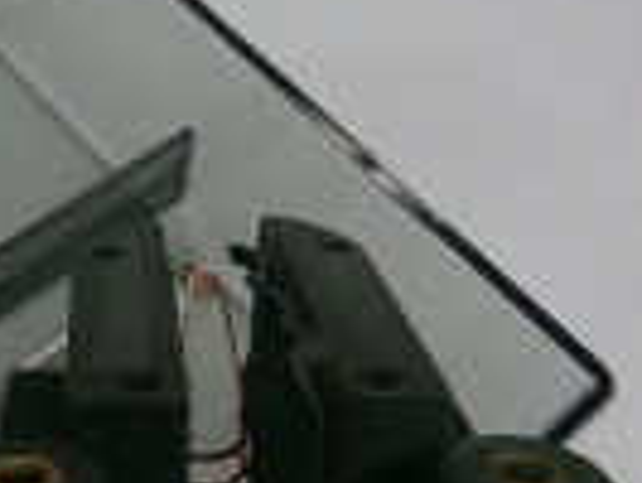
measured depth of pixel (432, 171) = 7.4 in
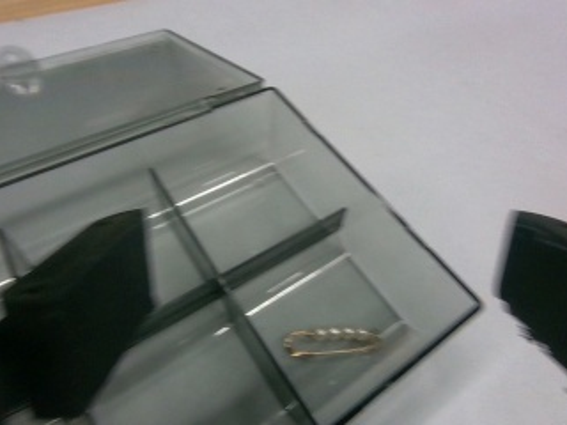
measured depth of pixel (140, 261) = 3.3 in
